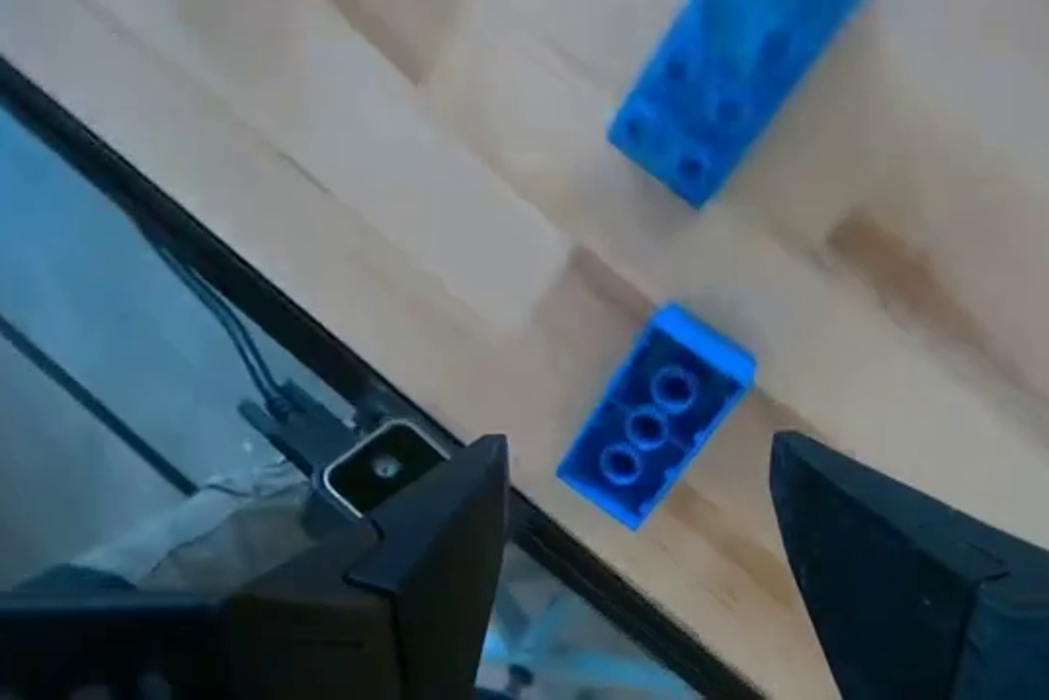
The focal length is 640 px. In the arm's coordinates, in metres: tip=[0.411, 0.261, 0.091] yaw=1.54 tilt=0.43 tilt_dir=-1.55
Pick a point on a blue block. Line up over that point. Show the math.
Blue block: at (680, 384)
Spot straight below the gripper: (750, 310)
Error right in the picture ≈ -0.015 m
Error up in the picture ≈ -0.019 m
Picture right, in the arm's axes = (cos(yaw), sin(yaw)) = (cos(1.54), sin(1.54)) = (0.031, 1.000)
Picture up, in the arm's axes = (-sin(yaw), cos(yaw)) = (-1.000, 0.031)
Move = error right × picture right + error up × picture up = -0.015 × (0.031, 1.000) + (-0.019) × (-1.000, 0.031) = (0.019, -0.016) m
Goal = tip + move = (0.411, 0.261) + (0.019, -0.016) = (0.430, 0.245) m
Length of the move = √(0.019² + (-0.016)²) = 0.025 m
Lined up before moving (within 0.02 m)? 0.025 ≥ 0.02, so no
